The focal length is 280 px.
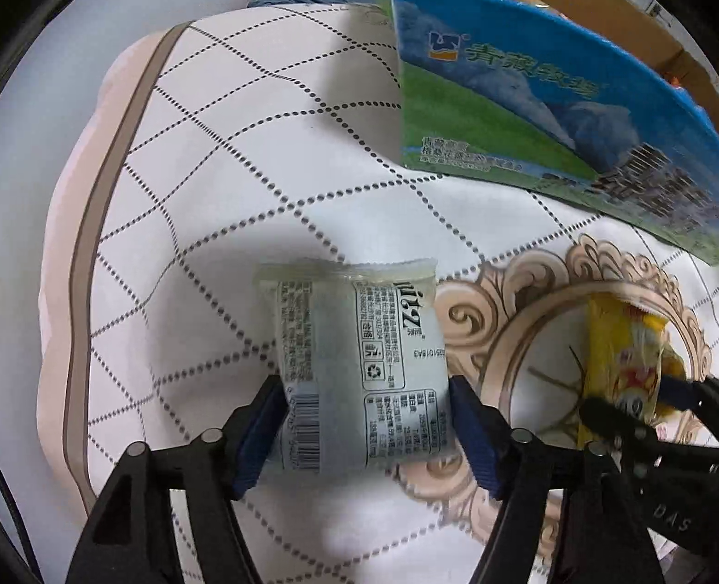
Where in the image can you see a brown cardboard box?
[639,32]

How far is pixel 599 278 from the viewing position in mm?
126

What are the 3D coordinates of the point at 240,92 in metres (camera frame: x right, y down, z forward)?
(-0.074, -0.124, 0.132)

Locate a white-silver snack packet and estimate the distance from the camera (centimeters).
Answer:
(357, 367), 10.2 centimeters

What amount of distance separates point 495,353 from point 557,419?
5.4cm

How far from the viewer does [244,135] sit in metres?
0.127

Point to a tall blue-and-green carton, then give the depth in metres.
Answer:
(523, 106), 0.084 metres

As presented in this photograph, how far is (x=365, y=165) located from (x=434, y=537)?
0.180m

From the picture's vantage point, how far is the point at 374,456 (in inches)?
3.71

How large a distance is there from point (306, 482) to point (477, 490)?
7.6cm

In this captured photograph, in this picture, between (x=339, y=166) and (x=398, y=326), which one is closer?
(x=398, y=326)

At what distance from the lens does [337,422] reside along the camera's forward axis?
0.314 ft

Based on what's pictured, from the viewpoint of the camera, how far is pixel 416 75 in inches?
3.25

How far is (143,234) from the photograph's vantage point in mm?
126

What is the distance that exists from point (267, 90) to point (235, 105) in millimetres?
21

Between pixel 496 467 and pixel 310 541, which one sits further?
pixel 310 541

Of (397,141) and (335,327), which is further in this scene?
(397,141)

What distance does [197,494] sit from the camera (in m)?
0.045

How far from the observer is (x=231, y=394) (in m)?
0.106

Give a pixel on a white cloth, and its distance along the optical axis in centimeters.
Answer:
(224,174), 12.3 centimeters

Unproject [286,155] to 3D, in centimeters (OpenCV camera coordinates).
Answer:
(-3.7, -6.8, 12.7)

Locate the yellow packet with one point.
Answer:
(620, 359)
